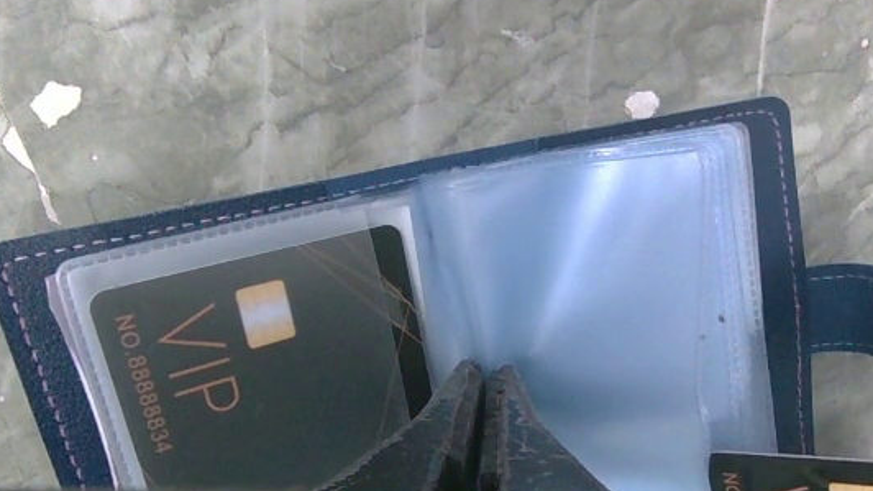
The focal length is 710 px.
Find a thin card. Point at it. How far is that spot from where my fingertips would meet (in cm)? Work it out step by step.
Where the fingertips would meet: pixel (487, 378), depth: about 14.9 cm
Thin card: pixel (260, 347), depth: about 12.7 cm
Ahead = object depth - fingertip depth = 12.7 - 14.9 = -2.2 cm
Right of the fingertips: about -4.0 cm
Down from the fingertips: about -0.8 cm
Total distance = sqrt(ahead^2 + right^2 + down^2) = sqrt((-2.2)^2 + (-4.0)^2 + (-0.8)^2) = 4.6 cm
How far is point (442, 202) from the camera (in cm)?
13.7
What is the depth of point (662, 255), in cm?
14.2
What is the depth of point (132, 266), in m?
0.118
